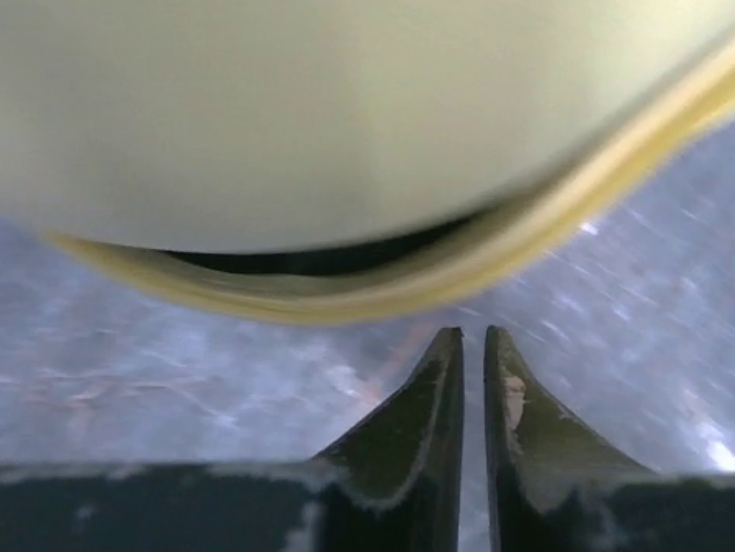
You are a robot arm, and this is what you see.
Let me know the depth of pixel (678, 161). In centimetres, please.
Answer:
27.6 cm
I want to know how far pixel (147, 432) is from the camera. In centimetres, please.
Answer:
27.8 cm
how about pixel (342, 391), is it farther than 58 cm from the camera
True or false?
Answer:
false
